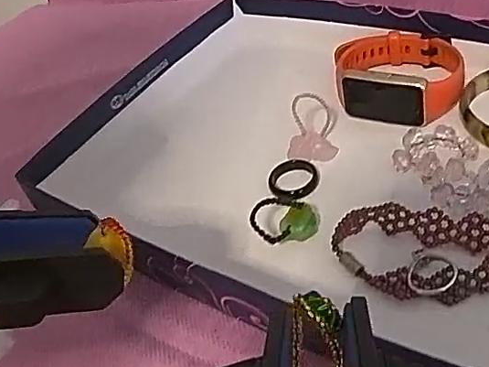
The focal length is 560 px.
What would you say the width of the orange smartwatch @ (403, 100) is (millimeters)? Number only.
61
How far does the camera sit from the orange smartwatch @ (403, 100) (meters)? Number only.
0.255
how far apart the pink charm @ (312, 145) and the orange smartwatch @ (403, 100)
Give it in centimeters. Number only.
4.7
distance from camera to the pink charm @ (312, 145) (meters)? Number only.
0.259
